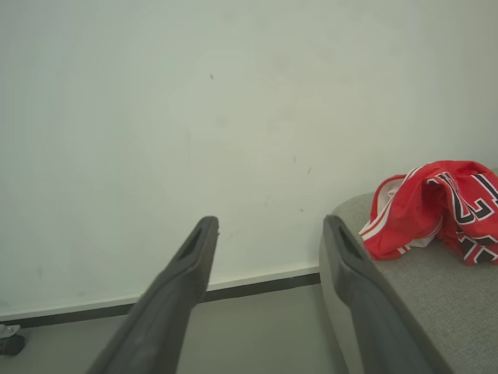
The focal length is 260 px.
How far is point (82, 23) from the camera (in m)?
0.489
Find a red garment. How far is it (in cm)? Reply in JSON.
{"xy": [449, 202], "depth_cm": 26.4}
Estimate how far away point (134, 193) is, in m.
0.643
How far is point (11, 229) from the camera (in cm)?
65.8
